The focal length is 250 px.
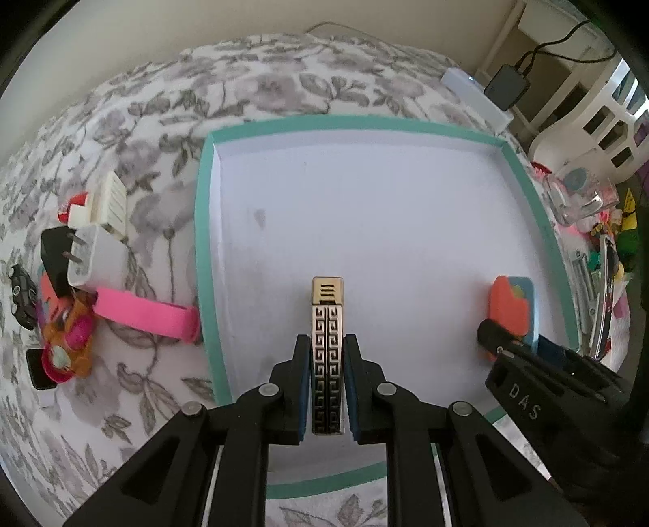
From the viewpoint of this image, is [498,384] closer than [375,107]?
Yes

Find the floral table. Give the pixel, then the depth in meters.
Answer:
(252, 89), 0.196 meters

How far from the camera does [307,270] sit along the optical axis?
0.153m

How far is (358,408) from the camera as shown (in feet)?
0.248

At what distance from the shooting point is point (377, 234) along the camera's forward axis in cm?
16.5

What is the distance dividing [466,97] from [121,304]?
42.8 centimetres

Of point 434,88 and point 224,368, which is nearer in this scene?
point 224,368

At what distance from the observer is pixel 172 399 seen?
0.124m

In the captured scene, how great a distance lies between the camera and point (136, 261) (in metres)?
0.144

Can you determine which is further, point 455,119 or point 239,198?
point 455,119

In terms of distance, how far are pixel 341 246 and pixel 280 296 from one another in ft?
0.166

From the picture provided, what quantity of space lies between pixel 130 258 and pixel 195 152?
0.333ft

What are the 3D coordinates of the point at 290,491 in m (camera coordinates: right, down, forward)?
(-0.018, 0.114, 0.097)

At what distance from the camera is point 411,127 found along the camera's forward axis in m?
0.173

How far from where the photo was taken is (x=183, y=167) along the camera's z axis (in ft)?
0.545

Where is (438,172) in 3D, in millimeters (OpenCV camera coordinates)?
(102, -93, 189)

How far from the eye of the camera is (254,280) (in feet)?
0.486

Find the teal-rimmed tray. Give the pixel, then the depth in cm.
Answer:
[205, 227], 13.0 cm

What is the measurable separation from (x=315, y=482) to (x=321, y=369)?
0.235 ft
